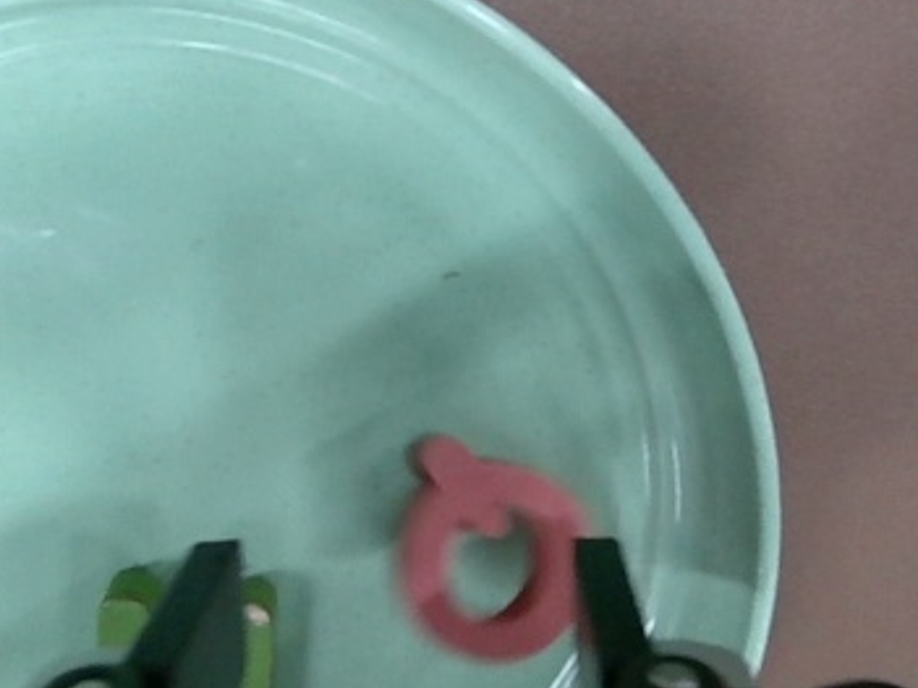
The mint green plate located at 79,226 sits 8cm from the gripper's fingertips.
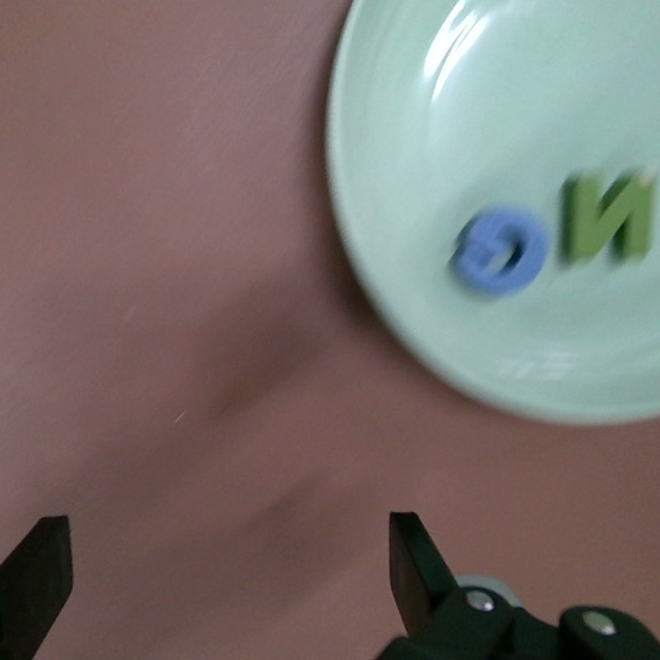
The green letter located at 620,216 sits 18cm from the gripper's fingertips.
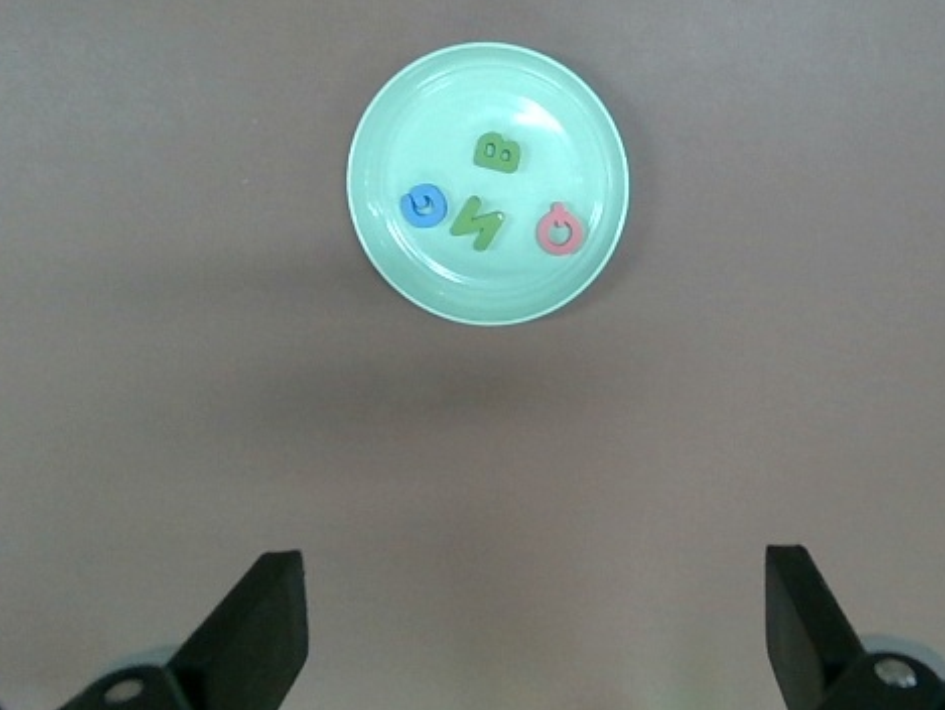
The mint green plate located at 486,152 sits 43cm from the gripper's fingertips.
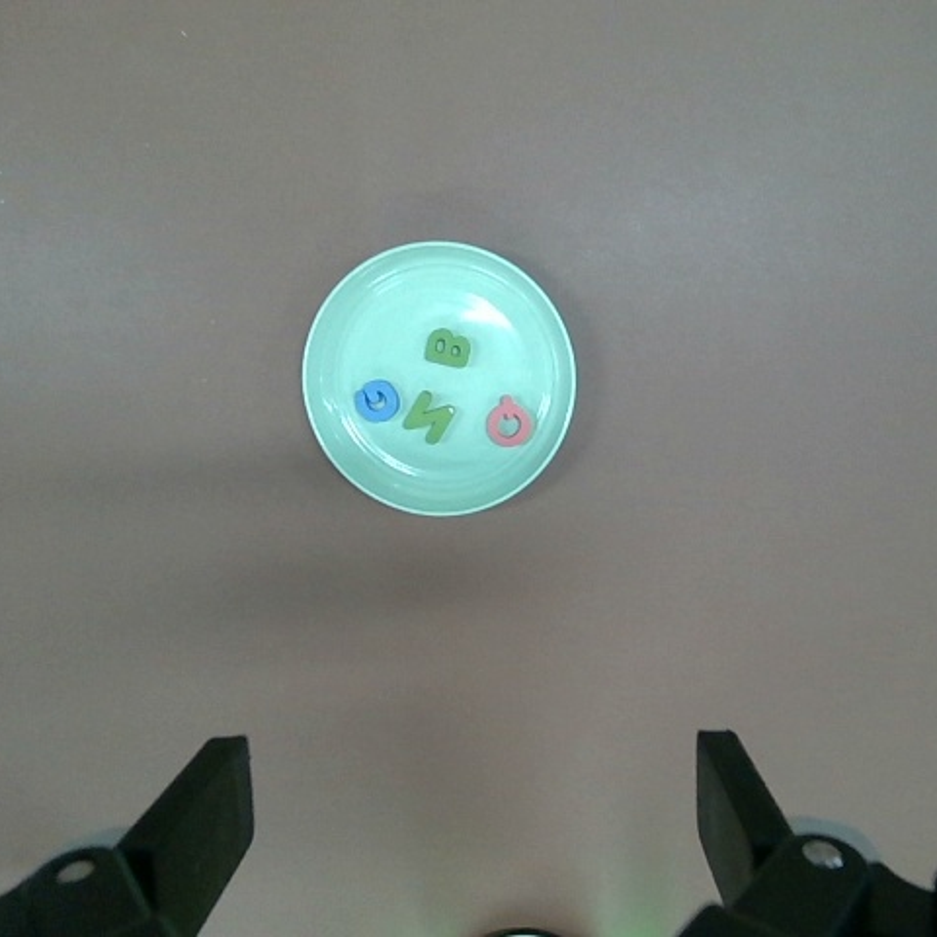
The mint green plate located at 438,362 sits 43cm from the gripper's fingertips.
